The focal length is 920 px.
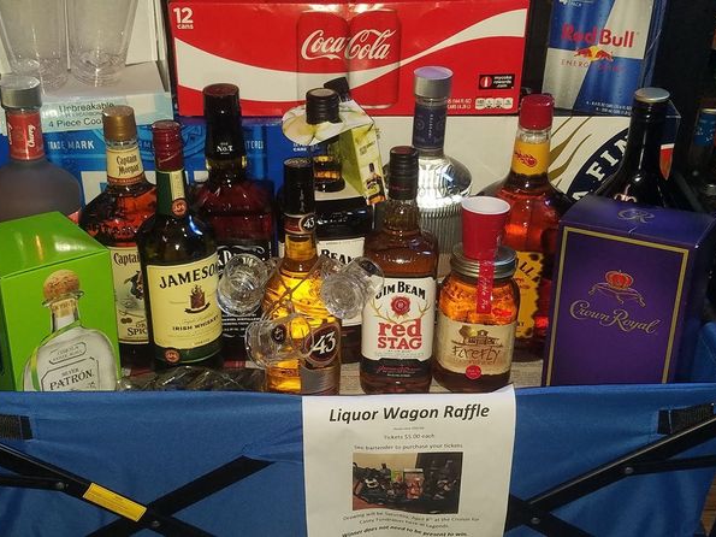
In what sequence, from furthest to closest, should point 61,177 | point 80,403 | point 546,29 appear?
point 546,29, point 61,177, point 80,403

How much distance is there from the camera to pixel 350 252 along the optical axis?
3.70ft

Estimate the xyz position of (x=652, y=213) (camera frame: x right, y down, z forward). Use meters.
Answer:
(0.33, -0.06, 1.05)

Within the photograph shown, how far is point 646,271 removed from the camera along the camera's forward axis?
39.7 inches

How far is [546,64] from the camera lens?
1.26 m

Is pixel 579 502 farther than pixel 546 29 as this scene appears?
No

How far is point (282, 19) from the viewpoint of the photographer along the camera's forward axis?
3.80 feet

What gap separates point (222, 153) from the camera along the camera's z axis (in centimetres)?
109

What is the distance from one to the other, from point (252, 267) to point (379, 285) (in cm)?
16

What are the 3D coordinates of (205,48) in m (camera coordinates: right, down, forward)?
(-0.19, -0.28, 1.17)

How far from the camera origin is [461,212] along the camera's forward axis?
115 centimetres

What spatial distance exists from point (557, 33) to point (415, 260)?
0.40m

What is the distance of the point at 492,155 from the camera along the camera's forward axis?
4.15 feet

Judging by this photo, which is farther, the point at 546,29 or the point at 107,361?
the point at 546,29

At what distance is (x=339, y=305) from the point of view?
1.02 metres

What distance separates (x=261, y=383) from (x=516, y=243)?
0.37 metres

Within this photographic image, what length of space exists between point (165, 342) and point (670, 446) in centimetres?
58

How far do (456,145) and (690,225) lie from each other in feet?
1.17

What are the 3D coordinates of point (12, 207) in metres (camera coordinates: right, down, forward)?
(-0.43, -0.08, 1.15)

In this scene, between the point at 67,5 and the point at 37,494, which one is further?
the point at 67,5

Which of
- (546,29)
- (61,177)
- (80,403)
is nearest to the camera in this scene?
(80,403)

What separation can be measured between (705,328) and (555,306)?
18 cm

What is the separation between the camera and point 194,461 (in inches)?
38.4
